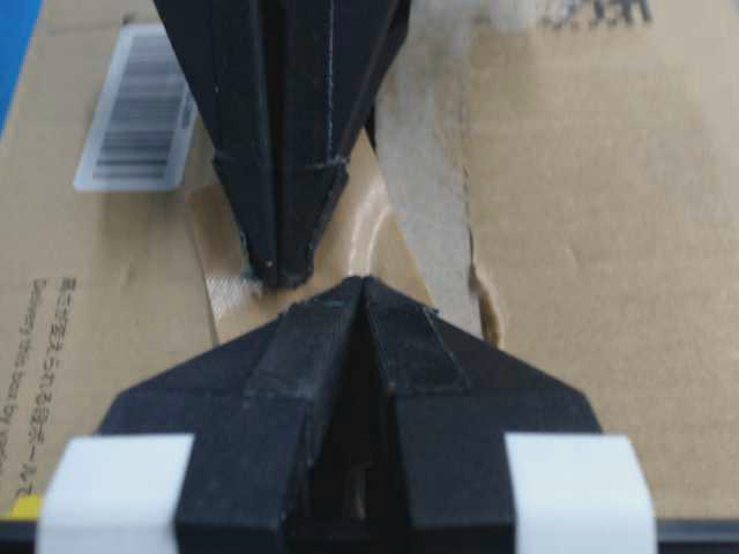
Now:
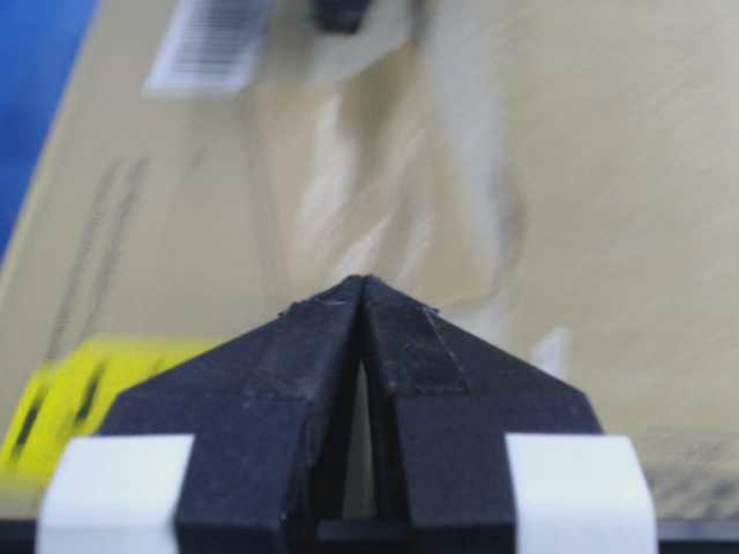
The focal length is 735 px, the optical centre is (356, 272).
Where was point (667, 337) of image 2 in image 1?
[718, 412]
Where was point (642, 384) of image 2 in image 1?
[690, 477]
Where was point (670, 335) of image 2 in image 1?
[720, 409]
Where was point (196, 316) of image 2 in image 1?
hidden
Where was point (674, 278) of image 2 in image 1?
[722, 334]
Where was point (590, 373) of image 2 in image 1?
hidden
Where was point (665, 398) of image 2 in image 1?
[719, 493]
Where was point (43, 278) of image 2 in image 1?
out of view
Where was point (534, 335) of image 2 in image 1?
hidden
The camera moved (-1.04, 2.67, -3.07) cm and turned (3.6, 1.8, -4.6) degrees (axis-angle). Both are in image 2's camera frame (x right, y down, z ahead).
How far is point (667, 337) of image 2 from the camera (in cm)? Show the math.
Same point in image 1: (718, 412)
Lens distortion: small
Corrected for the turn = (718, 412) rotated by (-3.6, -1.8, 4.6) degrees = (681, 486)
Parallax in y = 486 - 337 = 149 px
Pixels from centre = 486 - 272 = 214 px
Depth = (focal length · move down - pixels from centre · move ahead) / parallax = (735 · 2.67 - 214 · (-3.07)) / 149 = (1962.45 - (-656.98)) / 149 = 2619.43 / 149 = 17.6 cm
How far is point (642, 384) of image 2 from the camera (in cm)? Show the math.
Same point in image 1: (690, 477)
Lens distortion: small
Corrected for the turn = (690, 477) rotated by (-3.6, -1.8, 4.6) degrees = (650, 550)
Parallax in y = 550 - 384 = 166 px
Pixels from centre = 550 - 272 = 278 px
Depth = (focal length · move down - pixels from centre · move ahead) / parallax = (735 · 2.67 - 278 · (-3.07)) / 166 = (1962.45 - (-853.46)) / 166 = 2815.91 / 166 = 17.0 cm
